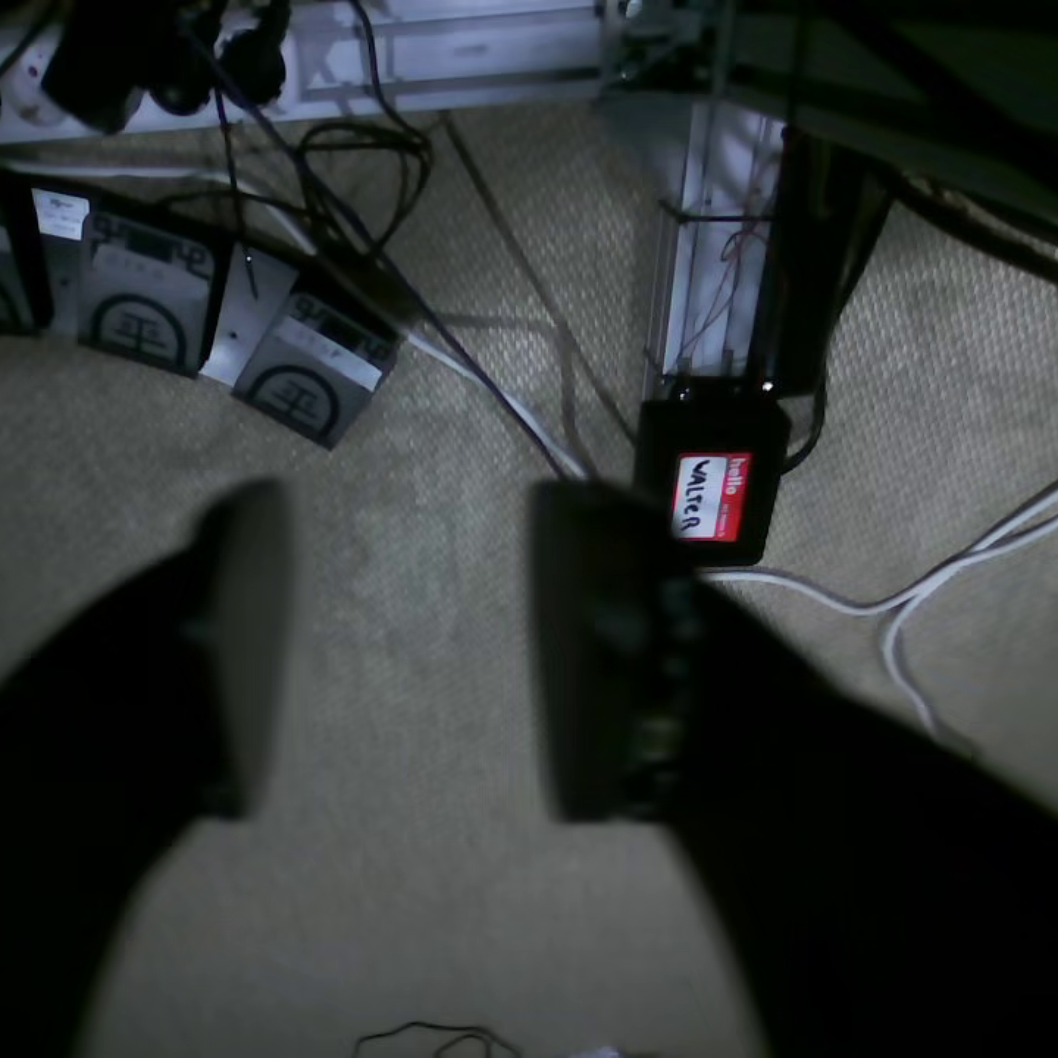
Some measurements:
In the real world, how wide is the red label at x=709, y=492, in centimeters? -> around 5.3 cm
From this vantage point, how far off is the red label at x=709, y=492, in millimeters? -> around 564 mm
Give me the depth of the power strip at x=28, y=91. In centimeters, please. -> around 43.4 cm
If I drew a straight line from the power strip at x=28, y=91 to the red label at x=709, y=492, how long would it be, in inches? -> around 19.1 in
